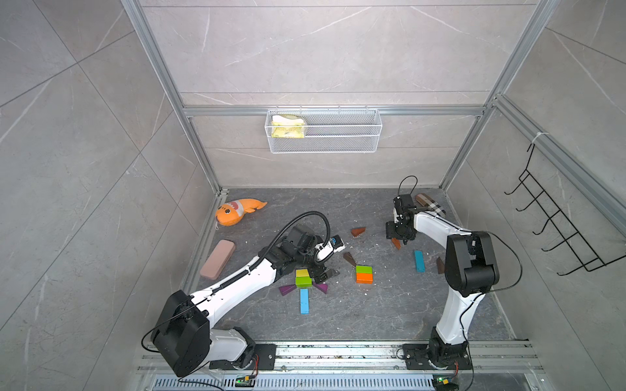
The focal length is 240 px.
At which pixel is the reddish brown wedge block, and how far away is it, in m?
(356, 231), 1.040 m
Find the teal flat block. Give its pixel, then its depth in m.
(420, 258), 0.965 m
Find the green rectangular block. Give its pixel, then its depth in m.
(300, 281), 0.889 m
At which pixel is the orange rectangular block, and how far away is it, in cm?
(363, 278), 89.7 cm
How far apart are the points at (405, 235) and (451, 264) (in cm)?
34.1
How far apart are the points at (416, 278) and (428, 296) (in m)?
0.075
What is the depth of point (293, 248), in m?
0.624
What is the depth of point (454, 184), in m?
1.226
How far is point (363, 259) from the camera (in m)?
0.972
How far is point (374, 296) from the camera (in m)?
0.875
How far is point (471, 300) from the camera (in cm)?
55.8
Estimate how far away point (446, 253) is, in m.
0.565
